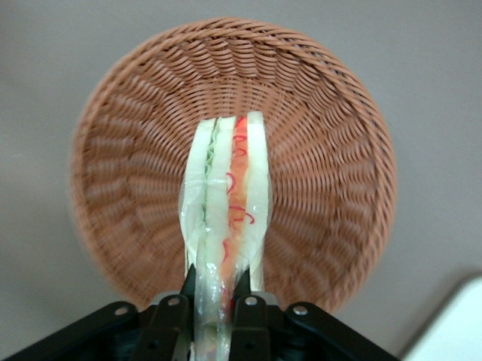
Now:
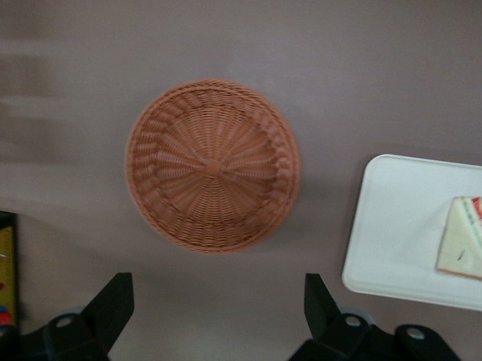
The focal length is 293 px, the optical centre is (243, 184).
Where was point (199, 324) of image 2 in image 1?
out of view
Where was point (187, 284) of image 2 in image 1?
hidden
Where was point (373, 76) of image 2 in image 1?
out of view
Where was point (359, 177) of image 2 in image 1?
[445, 294]
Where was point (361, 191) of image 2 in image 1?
[438, 316]
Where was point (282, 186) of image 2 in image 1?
[330, 267]
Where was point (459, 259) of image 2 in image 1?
out of view
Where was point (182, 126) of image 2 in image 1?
[207, 97]
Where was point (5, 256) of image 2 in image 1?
out of view
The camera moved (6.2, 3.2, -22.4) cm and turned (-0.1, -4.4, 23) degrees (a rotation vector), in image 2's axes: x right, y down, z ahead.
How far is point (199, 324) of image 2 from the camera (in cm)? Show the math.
Same point in image 1: out of view, so can't triangulate
Estimated depth ≈ 60.6 cm
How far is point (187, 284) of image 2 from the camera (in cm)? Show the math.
Same point in image 1: hidden, so can't triangulate
Estimated depth ≈ 59.0 cm
